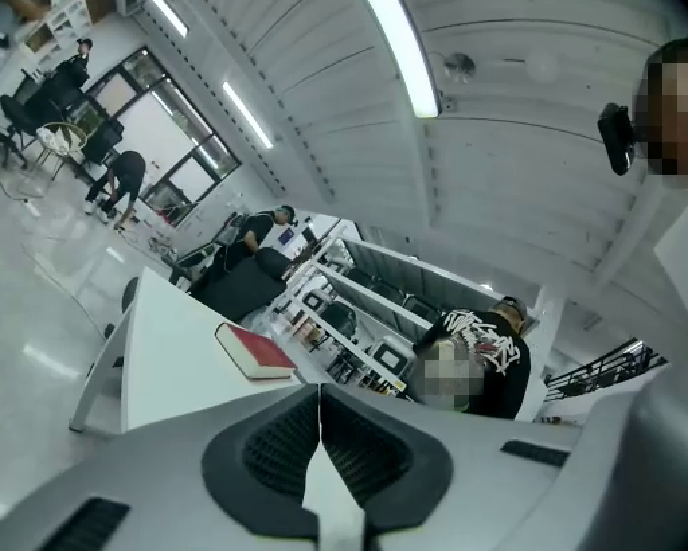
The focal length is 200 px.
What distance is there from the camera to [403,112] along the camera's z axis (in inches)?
62.50

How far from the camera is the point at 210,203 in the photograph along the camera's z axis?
149.63 inches

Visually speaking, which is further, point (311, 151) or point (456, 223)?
point (311, 151)

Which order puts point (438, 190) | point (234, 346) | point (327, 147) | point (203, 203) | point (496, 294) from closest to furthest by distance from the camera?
1. point (234, 346)
2. point (496, 294)
3. point (438, 190)
4. point (327, 147)
5. point (203, 203)

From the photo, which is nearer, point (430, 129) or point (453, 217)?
point (430, 129)

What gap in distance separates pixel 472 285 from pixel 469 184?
4.015 ft

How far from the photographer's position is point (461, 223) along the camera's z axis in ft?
8.08

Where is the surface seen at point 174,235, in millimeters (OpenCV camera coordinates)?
(-3573, -902, 3438)

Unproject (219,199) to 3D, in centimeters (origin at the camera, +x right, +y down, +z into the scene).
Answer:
(-272.6, -174.6, 391.7)

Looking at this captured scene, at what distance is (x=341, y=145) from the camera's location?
2.69m

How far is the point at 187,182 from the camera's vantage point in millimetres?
3734

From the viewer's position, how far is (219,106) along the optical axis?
331.6 centimetres

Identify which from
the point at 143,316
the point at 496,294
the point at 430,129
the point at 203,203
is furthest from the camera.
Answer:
the point at 203,203

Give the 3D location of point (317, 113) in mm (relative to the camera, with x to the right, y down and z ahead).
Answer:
(-302, -2241, 2394)

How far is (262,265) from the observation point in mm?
1330

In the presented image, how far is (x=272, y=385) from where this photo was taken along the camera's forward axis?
52.2cm

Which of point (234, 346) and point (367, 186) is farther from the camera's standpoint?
point (367, 186)

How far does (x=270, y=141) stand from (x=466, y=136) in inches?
113.81

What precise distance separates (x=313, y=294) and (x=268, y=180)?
4203 millimetres

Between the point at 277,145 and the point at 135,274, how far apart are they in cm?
344.3

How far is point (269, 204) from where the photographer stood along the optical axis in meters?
5.26

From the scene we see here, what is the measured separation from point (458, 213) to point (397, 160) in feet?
3.26

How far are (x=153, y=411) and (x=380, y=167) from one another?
3034 millimetres
